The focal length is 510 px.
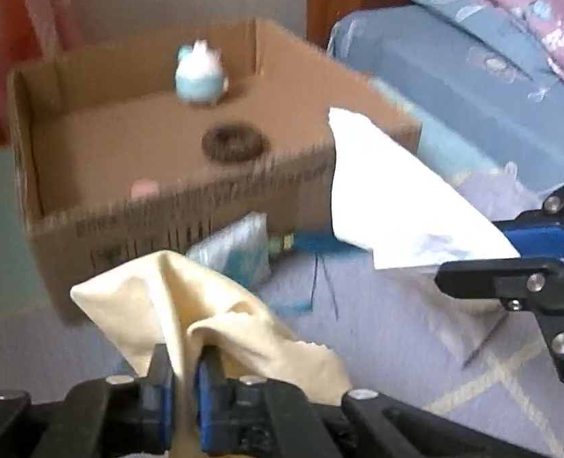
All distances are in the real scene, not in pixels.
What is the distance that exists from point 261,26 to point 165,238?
0.299 metres

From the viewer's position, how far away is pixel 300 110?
0.457 m

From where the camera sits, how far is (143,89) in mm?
465

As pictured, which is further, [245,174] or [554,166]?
[554,166]

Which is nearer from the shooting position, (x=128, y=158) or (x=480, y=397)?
(x=480, y=397)

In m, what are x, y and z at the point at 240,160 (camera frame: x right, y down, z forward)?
(-0.030, -0.051, 0.379)

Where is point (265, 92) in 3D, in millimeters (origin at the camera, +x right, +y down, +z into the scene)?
(-14, -133, 482)

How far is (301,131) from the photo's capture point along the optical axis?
427mm

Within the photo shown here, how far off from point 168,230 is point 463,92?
724 mm

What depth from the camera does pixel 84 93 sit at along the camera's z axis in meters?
0.436

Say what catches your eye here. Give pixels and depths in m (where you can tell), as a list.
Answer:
- ring [233,144]
- bed [398,344]: 0.284 m
- box [194,188]: 0.260 m
- plush toy [201,77]: 0.431 m

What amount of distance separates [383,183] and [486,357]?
0.152m

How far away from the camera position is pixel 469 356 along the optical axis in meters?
0.269

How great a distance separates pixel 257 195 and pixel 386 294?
103 mm

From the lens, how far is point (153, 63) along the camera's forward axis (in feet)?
1.493

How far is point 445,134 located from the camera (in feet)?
1.541

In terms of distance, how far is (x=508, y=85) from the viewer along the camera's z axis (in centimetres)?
86.7
